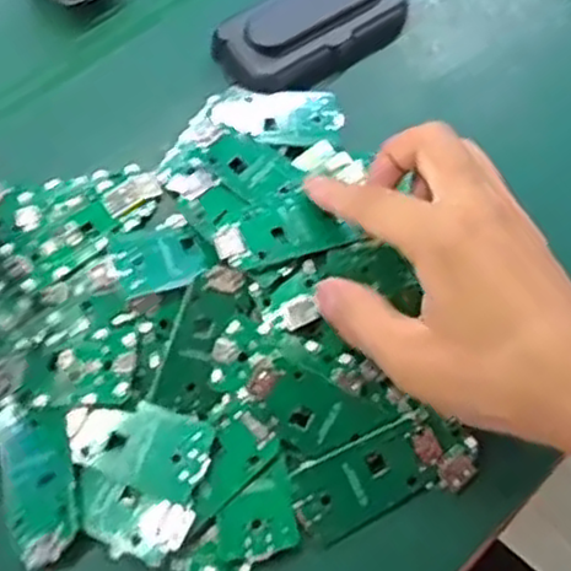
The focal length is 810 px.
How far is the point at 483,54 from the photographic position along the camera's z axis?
1.443 ft

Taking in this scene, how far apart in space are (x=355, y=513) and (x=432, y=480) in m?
0.036

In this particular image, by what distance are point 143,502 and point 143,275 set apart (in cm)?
9.0

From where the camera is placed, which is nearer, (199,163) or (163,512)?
(163,512)

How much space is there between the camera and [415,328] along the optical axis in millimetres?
315

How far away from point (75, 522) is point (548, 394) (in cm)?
19.0

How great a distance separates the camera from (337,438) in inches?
14.11

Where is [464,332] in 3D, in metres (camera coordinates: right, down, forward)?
(0.067, 0.016, 0.305)

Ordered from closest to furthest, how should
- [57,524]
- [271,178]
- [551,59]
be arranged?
[57,524], [271,178], [551,59]

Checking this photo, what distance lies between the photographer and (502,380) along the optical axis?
0.989 ft

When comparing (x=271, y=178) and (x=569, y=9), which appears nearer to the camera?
(x=271, y=178)

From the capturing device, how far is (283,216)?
0.375m

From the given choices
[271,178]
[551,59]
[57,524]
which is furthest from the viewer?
[551,59]

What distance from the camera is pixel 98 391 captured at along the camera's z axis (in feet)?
1.149

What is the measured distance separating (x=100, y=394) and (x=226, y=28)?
0.192m

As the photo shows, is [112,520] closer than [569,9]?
Yes

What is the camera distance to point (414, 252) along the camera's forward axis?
0.314 meters

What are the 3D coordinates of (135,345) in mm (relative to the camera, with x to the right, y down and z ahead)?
(-63, 24, 358)

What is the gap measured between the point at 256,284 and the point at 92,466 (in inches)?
3.87

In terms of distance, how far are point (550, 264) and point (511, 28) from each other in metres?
0.181

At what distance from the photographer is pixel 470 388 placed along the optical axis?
12.02 inches

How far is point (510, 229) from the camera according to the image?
0.318 meters

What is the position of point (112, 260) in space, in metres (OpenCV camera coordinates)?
(-0.074, -0.012, 0.357)
